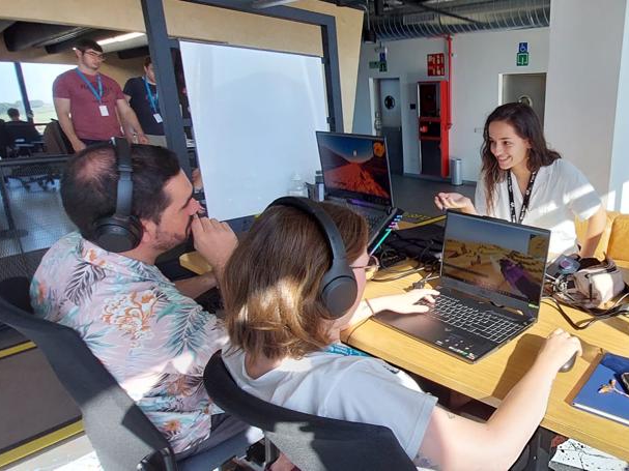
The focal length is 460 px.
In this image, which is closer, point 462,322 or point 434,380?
point 434,380

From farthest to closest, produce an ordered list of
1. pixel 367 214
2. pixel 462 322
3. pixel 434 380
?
pixel 367 214, pixel 462 322, pixel 434 380

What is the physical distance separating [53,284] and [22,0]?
2.95 meters

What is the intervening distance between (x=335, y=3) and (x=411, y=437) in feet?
17.5

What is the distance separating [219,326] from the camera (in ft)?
3.76

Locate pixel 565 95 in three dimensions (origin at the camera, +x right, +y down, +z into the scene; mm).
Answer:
(1816, -1013, 3325)

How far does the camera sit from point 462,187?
25.7ft

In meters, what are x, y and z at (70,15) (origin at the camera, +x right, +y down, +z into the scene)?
(-1.78, -1.62, 3.35)

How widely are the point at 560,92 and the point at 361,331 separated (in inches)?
114

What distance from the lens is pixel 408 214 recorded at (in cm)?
263

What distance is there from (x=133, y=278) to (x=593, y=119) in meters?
3.31

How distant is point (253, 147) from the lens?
259 centimetres

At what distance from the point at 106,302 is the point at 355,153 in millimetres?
1250

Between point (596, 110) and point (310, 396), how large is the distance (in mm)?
3318

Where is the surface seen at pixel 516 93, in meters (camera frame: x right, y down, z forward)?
(3.23, -2.27, 7.34)

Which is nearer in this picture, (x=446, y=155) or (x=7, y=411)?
(x=7, y=411)

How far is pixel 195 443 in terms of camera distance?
4.10ft

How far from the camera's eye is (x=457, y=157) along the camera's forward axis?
8.02 metres

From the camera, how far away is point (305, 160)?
2.84 metres

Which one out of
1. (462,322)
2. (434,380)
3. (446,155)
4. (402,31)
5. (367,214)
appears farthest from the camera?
(446,155)

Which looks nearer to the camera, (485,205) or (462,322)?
(462,322)

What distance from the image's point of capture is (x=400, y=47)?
8.21 metres

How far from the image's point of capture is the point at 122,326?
1.04 m
